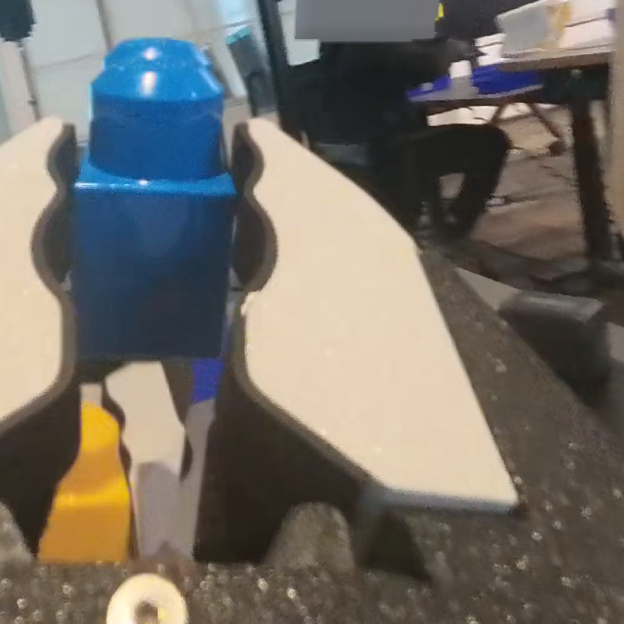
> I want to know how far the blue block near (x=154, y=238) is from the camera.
4.6 in.
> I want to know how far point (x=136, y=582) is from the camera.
2.2 in.
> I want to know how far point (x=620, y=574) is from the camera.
2.8 in.
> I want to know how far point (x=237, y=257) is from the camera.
4.2 in.
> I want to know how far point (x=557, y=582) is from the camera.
2.7 in.
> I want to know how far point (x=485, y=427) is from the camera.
3.1 in.
